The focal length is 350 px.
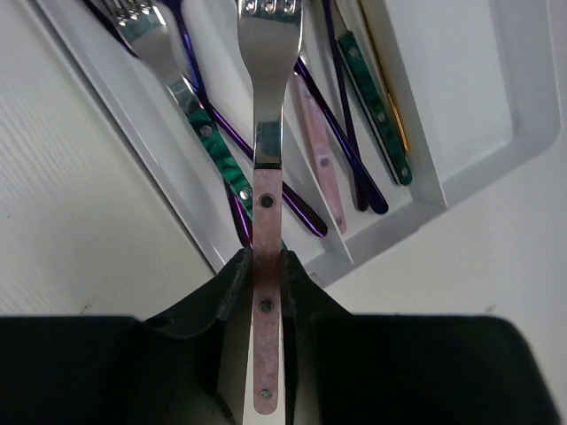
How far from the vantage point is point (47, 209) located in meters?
0.21

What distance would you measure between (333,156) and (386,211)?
5.9 cm

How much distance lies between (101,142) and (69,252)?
7.4 centimetres

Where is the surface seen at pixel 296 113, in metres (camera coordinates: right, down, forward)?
(0.010, -0.066, 0.220)

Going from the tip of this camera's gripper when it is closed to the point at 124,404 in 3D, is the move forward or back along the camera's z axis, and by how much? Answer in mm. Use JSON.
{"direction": "back", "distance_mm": 114}

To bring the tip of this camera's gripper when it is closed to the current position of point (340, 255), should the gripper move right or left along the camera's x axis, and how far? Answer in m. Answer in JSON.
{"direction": "right", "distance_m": 0.049}

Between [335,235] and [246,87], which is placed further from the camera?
[335,235]

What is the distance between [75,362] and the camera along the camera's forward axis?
0.03 m

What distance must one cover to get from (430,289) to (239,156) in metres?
0.21

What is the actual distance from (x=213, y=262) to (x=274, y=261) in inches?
4.35

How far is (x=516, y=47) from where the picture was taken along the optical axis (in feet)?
0.80

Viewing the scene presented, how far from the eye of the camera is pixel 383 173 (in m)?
0.26

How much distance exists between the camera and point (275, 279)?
0.465 ft

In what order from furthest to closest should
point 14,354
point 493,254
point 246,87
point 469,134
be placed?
1. point 493,254
2. point 469,134
3. point 246,87
4. point 14,354

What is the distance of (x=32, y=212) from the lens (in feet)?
0.67

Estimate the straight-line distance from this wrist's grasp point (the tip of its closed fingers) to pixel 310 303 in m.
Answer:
0.06

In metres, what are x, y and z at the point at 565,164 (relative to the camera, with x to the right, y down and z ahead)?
(0.257, -0.049, 0.308)

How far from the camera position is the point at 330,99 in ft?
0.73

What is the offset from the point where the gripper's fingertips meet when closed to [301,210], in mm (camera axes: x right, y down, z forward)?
(20, -22, 88)

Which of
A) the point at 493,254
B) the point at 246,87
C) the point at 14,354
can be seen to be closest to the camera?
the point at 14,354

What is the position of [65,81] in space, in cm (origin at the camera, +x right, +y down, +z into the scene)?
(-11.9, -7.6, 19.0)

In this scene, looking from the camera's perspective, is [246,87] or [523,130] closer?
[246,87]

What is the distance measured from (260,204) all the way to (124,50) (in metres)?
0.13

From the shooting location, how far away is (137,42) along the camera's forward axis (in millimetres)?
184

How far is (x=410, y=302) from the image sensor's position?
308 millimetres

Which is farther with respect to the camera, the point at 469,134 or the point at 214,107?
the point at 469,134
